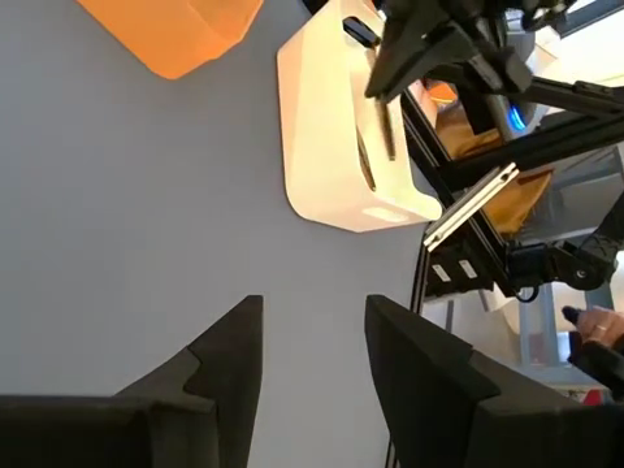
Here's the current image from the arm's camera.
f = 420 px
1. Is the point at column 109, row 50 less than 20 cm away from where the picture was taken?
no
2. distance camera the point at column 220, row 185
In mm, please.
313 mm.
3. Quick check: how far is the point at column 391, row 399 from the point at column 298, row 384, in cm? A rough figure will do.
Roughly 26 cm.
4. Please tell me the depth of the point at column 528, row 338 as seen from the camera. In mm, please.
It's 2677 mm away.
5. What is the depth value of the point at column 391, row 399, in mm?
That's 89 mm.
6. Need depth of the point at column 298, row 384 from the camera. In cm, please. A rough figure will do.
I'd say 33 cm.
